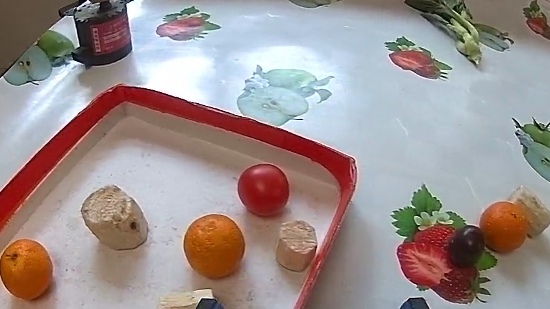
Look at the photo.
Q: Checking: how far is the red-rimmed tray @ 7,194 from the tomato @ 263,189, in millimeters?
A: 175 millimeters
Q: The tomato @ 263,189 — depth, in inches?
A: 9 inches
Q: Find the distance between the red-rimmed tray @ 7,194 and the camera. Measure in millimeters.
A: 210 millimeters
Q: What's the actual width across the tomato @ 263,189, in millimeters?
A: 32 millimeters
